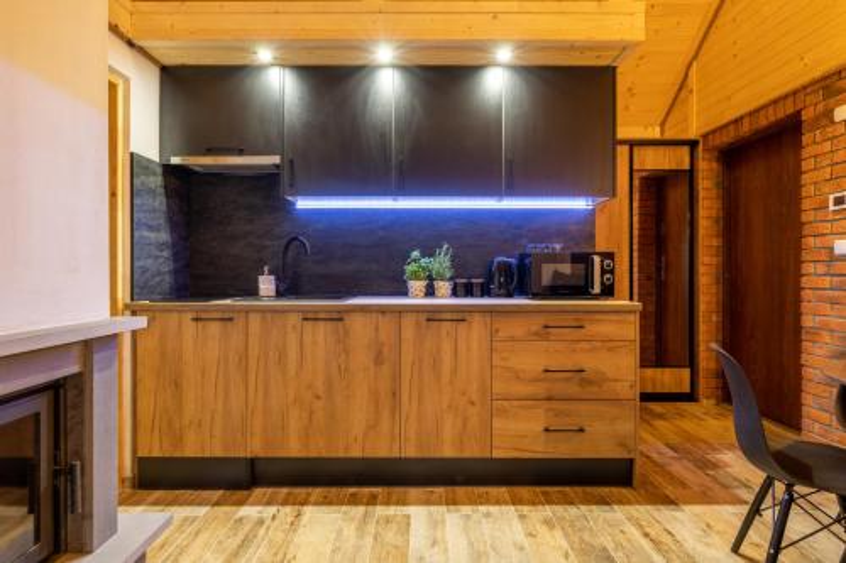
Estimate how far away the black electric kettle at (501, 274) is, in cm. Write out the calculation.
Opposite edges: (502, 256), (502, 297)
Real size ~ 23.6 cm
Apparent size = 297 - 256 = 41 px
Focal length ~ 580 px
Distance from the camera = focal length * real size / apparent size = 580 * 23.6 / 41 = 333.9 cm
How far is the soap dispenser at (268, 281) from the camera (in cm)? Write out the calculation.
Opposite edges: (267, 264), (267, 297)
Real size ~ 19.2 cm
Apparent size = 297 - 264 = 33 px
Distance from the camera = focal length * real size / apparent size = 580 * 19.2 / 33 = 337.5 cm
